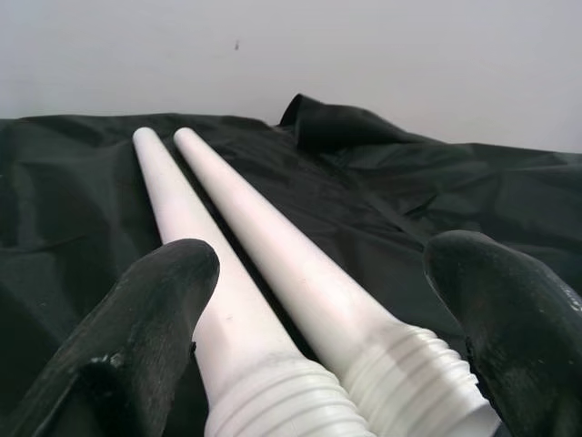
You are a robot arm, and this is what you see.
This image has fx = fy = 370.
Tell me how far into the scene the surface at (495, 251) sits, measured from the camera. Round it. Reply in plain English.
The surface at (495, 251) sits 8 cm from the camera.
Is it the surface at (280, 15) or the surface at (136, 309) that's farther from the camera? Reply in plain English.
Of the surface at (280, 15) and the surface at (136, 309), the more distant from the viewpoint is the surface at (280, 15).
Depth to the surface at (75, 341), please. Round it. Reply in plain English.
In camera coordinates, the surface at (75, 341) has a depth of 6 cm.
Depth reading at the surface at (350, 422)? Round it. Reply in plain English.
Looking through the camera, the surface at (350, 422) is about 9 cm away.
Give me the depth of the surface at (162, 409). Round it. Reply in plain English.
From the lens, the surface at (162, 409) is about 7 cm away.
